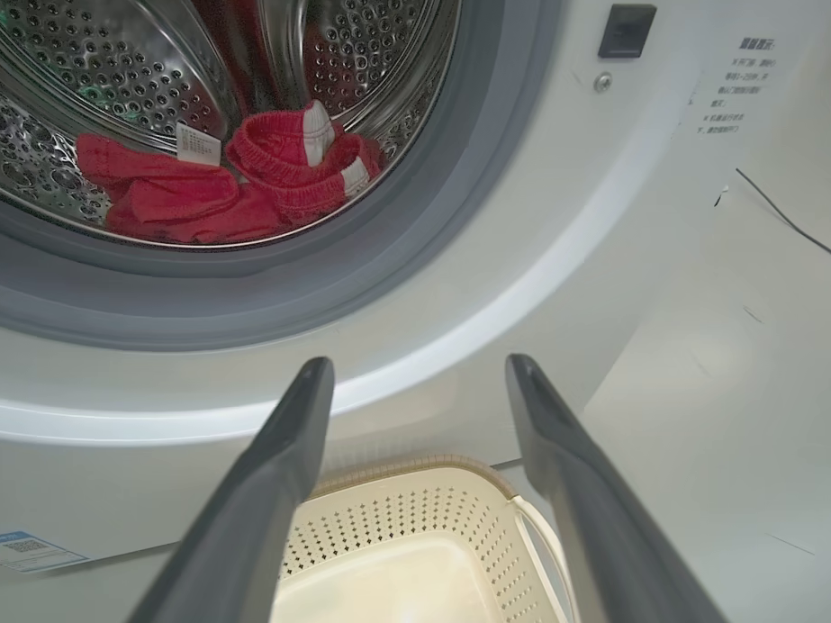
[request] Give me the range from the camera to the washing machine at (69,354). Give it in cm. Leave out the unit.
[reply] 23.9
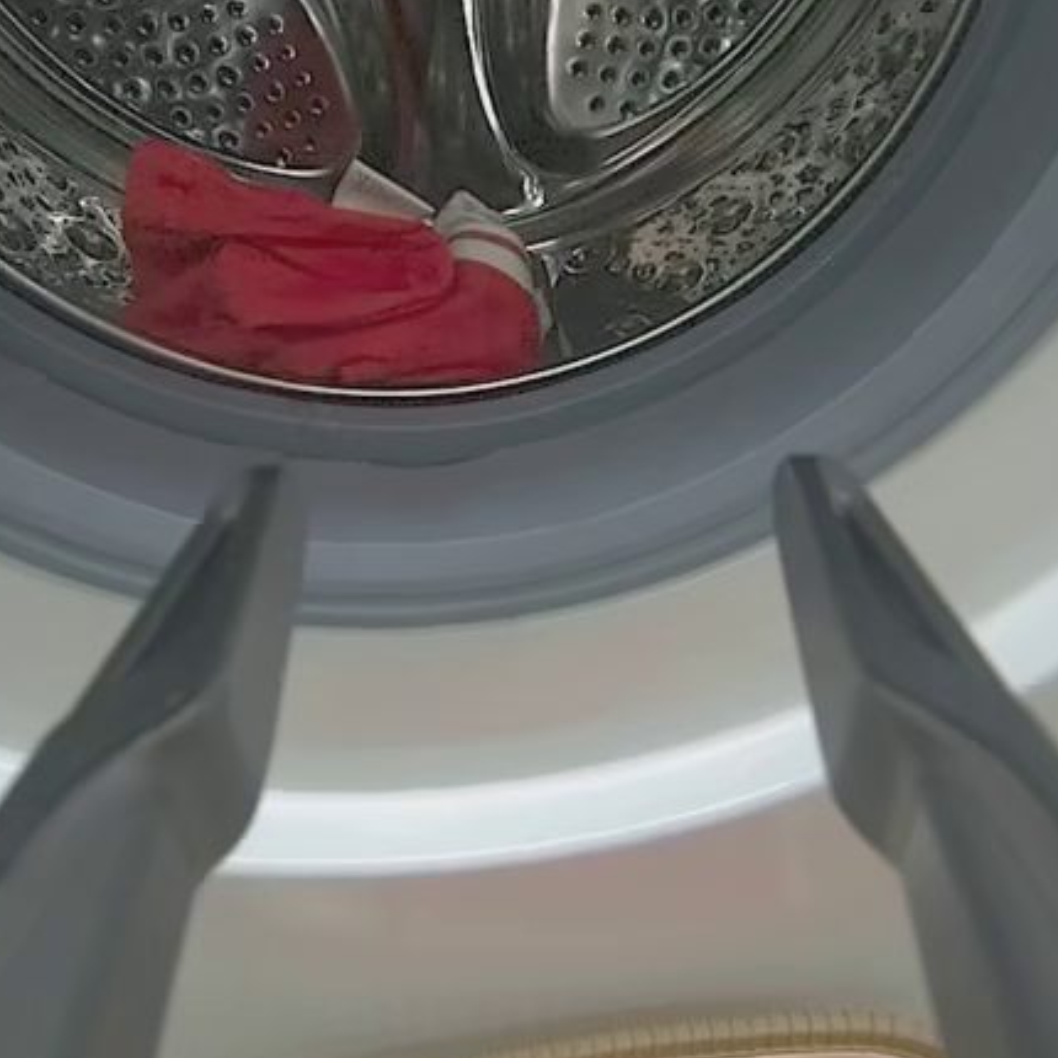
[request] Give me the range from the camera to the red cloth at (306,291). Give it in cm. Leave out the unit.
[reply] 33.4
